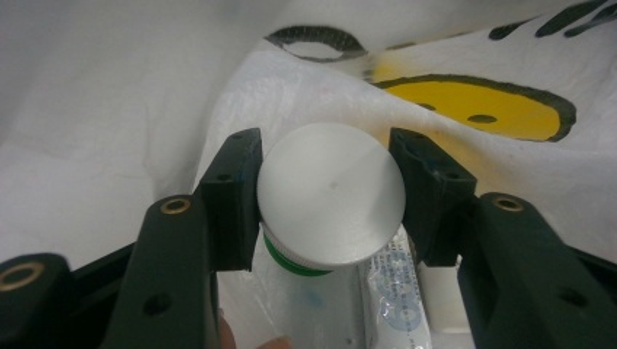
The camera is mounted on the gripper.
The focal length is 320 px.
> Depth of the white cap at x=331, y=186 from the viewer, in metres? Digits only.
0.094
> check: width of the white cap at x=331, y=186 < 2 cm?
no
